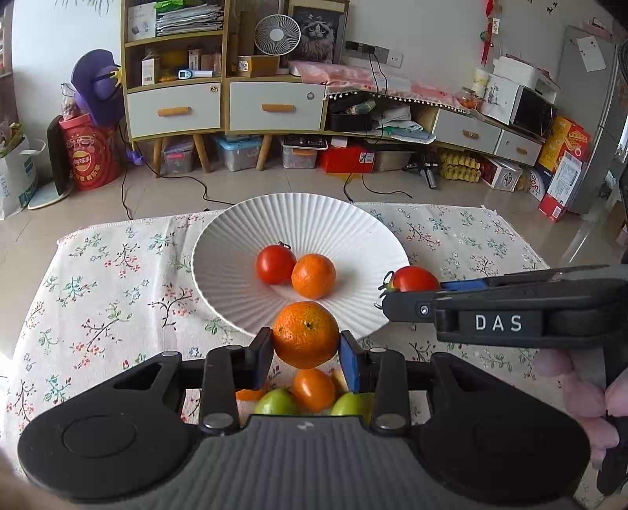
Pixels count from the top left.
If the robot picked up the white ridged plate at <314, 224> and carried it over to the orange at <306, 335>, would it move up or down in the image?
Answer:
Down.
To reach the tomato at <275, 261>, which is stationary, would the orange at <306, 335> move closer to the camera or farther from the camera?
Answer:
Farther.
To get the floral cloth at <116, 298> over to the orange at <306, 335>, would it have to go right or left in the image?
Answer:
Right.
